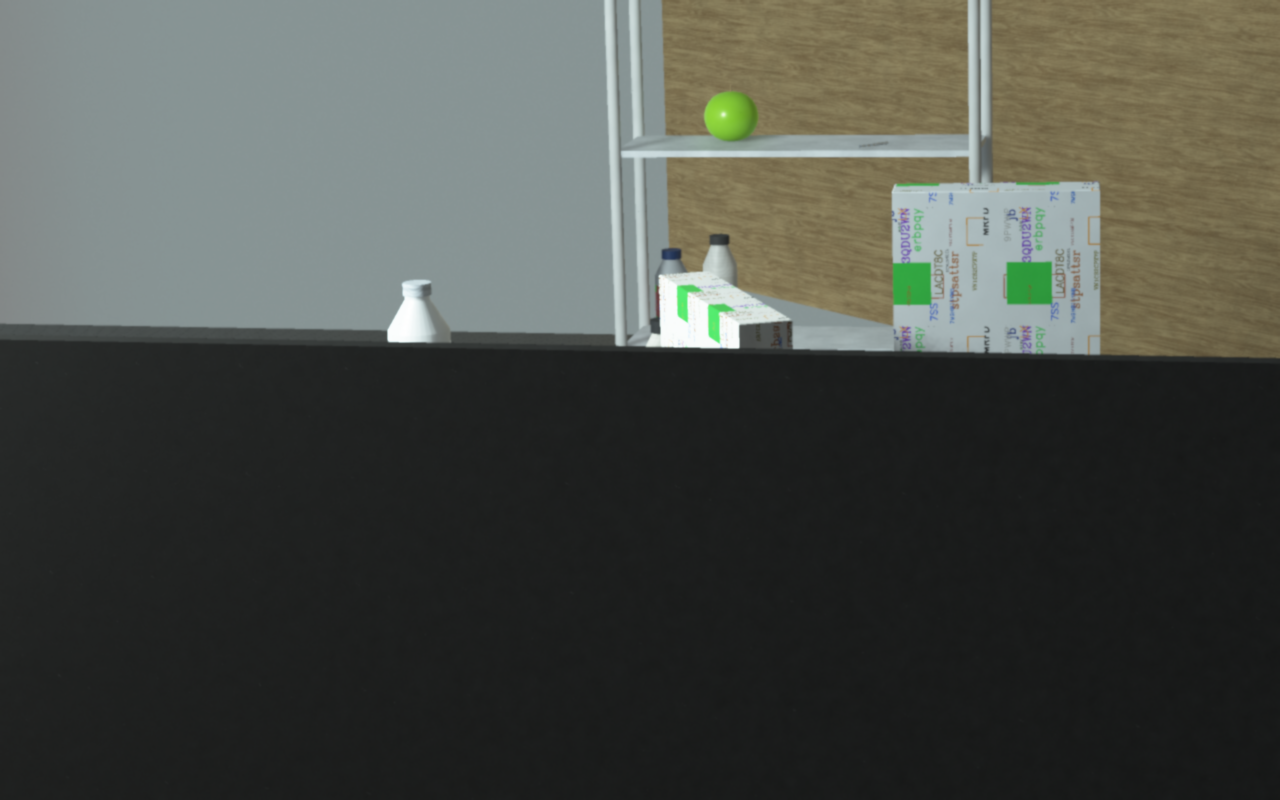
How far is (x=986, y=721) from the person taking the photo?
2348 millimetres

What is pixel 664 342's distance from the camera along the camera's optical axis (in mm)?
3045

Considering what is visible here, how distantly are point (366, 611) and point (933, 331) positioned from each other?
77.9 cm

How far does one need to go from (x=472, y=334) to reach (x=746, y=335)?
16.222 ft

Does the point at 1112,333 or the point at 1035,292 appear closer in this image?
the point at 1035,292

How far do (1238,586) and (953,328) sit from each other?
0.757m

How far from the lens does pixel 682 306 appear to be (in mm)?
2967

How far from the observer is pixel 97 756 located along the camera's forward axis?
2539 mm

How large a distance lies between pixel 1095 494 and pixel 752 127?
2.271 meters

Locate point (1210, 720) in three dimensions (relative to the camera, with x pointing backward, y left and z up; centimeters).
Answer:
(-230.5, -43.0, -24.1)

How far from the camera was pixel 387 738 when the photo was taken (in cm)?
247.2

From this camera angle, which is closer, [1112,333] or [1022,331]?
[1022,331]

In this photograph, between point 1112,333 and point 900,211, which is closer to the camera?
point 900,211

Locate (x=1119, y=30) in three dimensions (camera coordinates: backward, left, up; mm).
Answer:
(-6785, -1063, 819)

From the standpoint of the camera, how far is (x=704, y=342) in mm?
2900

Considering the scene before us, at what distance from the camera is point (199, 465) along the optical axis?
2459 mm

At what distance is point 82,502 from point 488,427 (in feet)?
1.164

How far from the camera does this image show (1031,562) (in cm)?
231.2

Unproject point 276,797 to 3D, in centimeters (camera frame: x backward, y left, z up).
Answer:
(-250.7, 29.8, -32.6)

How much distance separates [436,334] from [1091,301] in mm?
699

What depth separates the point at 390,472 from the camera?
2420 millimetres
